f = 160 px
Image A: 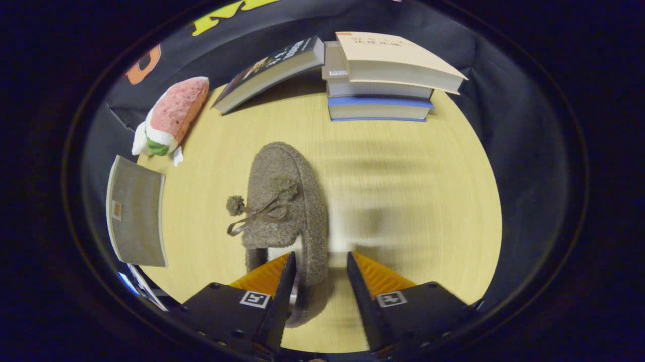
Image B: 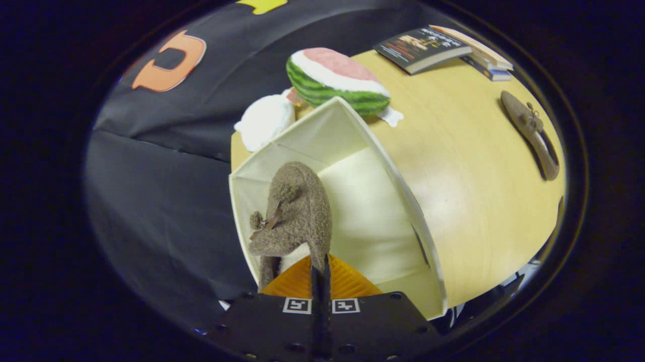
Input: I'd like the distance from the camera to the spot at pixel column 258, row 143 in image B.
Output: About 32.3 cm.
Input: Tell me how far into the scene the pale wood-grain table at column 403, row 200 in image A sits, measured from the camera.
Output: Depth: 17.7 cm.
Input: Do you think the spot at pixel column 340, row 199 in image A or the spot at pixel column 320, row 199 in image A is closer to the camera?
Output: The spot at pixel column 320, row 199 in image A.
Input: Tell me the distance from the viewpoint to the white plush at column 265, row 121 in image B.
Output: Somewhere near 30.9 cm.
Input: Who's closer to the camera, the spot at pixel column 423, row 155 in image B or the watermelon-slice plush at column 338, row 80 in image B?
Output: The watermelon-slice plush at column 338, row 80 in image B is nearer the lens.
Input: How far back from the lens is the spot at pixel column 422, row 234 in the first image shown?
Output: About 15.7 cm from the camera.
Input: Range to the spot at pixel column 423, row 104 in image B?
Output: Depth: 25.5 cm.
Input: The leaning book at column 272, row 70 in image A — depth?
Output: Estimated at 18.8 cm.
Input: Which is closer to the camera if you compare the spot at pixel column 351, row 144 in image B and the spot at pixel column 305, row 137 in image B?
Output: I'd say the spot at pixel column 305, row 137 in image B.
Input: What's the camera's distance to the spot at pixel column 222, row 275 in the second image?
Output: The depth is 58.0 cm.
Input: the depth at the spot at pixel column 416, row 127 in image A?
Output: 21.7 cm, roughly.
